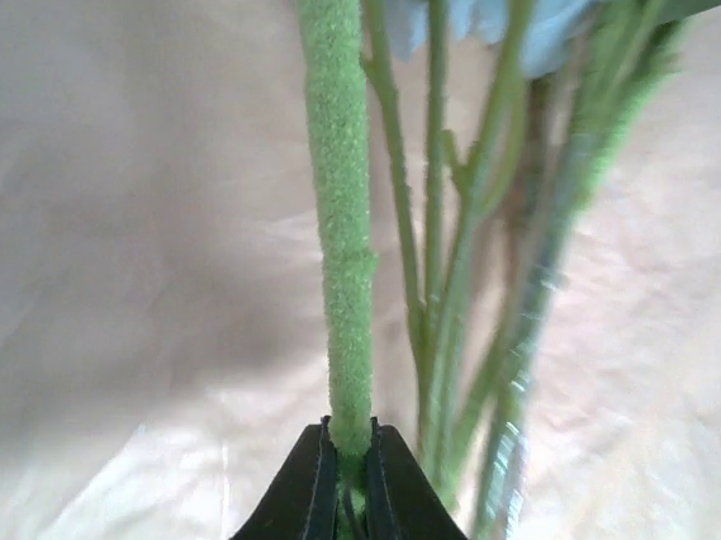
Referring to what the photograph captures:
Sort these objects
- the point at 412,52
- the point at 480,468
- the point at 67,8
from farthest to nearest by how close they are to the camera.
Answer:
the point at 480,468 → the point at 412,52 → the point at 67,8

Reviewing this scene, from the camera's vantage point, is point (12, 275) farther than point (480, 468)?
No

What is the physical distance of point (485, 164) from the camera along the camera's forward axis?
0.388ft

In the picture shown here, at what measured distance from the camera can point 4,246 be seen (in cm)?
8.6

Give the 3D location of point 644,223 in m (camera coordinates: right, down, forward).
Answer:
(0.084, -0.014, 0.148)

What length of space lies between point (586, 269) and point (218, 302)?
10.1cm

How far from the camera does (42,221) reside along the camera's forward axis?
8.8 centimetres

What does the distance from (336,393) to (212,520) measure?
0.053m

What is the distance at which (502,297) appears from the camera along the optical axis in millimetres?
130

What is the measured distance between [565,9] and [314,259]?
7.4cm

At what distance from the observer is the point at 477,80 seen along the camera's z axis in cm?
11.9

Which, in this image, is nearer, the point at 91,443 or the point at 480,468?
the point at 91,443

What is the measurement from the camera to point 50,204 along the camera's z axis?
0.288 feet

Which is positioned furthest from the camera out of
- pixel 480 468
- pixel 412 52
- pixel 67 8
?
pixel 480 468

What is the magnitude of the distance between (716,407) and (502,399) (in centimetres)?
9.9

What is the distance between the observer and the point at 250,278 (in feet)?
0.343

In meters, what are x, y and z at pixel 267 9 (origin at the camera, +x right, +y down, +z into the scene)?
(-0.018, -0.051, 0.098)

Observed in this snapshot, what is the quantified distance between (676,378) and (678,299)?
2.7cm

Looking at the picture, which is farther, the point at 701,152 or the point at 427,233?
the point at 701,152

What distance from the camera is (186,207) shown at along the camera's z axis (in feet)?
0.320

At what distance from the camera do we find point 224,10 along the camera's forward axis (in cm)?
9.5

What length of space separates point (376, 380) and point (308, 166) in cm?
5.3

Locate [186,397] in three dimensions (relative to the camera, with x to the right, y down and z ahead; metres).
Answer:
(-0.036, 0.027, 0.103)
